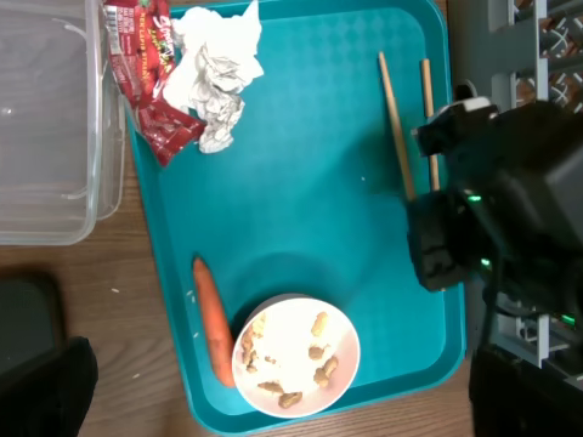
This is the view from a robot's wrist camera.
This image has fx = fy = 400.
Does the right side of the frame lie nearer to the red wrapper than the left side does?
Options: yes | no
no

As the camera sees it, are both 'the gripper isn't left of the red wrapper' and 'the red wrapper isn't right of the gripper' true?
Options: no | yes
yes

